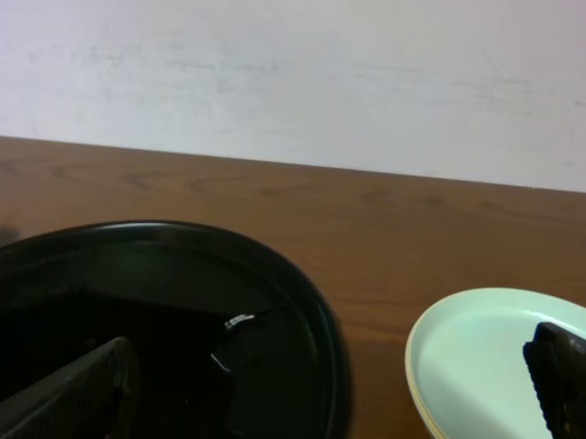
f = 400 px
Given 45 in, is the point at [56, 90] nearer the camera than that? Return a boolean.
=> True
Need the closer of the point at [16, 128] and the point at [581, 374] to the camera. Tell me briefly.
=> The point at [581, 374], I think.
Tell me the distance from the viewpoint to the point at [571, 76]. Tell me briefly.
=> Roughly 19.8 in.
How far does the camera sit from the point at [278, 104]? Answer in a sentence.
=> The depth is 23.1 in.
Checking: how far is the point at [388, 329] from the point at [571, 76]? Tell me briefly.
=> Around 17.6 in, point to point.
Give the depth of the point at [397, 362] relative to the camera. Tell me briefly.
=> 11.8 in, roughly.
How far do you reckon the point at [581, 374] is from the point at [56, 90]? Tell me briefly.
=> Roughly 29.3 in.
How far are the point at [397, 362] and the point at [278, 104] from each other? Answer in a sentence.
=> The distance is about 16.3 in.
